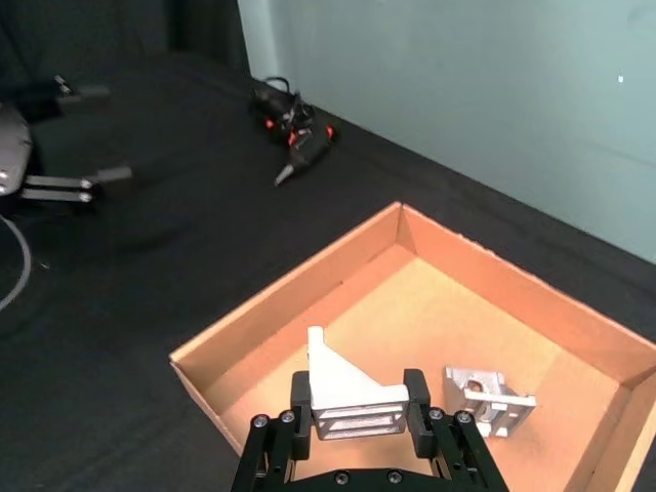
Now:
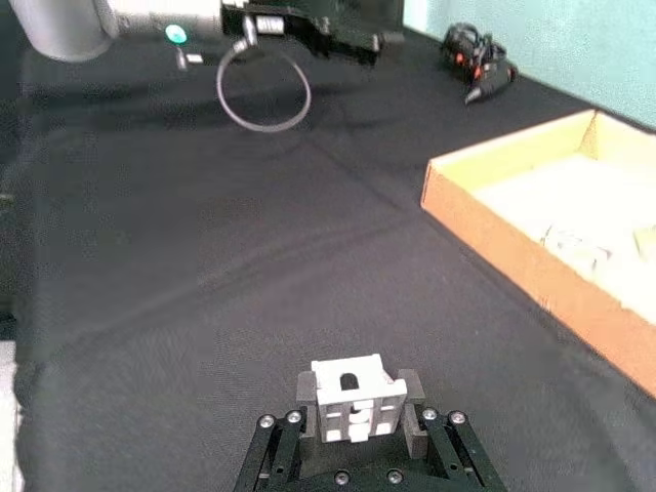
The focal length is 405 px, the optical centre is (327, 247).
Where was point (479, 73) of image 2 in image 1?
[293, 138]
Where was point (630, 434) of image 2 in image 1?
out of view
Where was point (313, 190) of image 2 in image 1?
[41, 393]
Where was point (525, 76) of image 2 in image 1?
[355, 124]
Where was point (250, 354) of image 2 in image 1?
out of view
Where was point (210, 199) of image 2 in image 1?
out of view
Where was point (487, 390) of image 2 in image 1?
out of view
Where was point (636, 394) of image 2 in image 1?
out of view
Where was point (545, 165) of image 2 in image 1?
[357, 274]
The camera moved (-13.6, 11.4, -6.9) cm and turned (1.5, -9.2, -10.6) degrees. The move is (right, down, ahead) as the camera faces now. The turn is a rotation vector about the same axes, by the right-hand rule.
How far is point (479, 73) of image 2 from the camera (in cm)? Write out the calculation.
In image 1: (293, 138)
Lens distortion: small
Without the rotation = (293, 138) rotated by (-1.5, 9.2, 10.6) degrees = (377, 151)
Shift in x = 377 − 479 = -102 px
Pixels from centre = 377 − 327 = 50 px
Depth = (focal length × move right − pixels from centre × move ahead) / shift = (405 × (-13.6) − 50 × (-6.9)) / (-102) = (-5508 − (-345)) / (-102) = -5163 / (-102) = 50.6 cm
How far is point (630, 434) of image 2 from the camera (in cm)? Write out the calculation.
In image 1: out of view, so can't triangulate
Depth by eye ≈ 19.7 cm
